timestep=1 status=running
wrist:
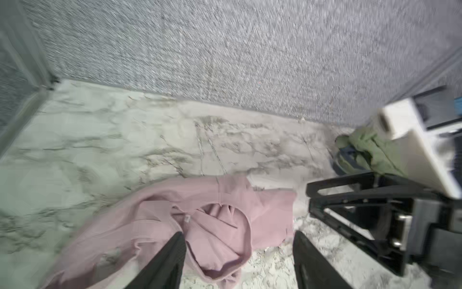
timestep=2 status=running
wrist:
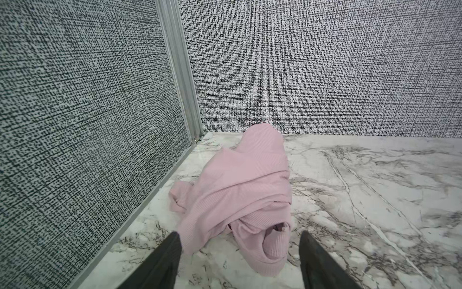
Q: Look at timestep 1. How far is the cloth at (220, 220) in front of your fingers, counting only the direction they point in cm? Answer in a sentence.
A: The forward distance from the fingertips along the gripper's axis to the cloth at (220, 220) is 14.7 centimetres.
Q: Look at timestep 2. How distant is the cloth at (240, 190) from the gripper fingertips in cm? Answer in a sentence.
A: Measured from the fingertips, the cloth at (240, 190) is 12.7 centimetres away.
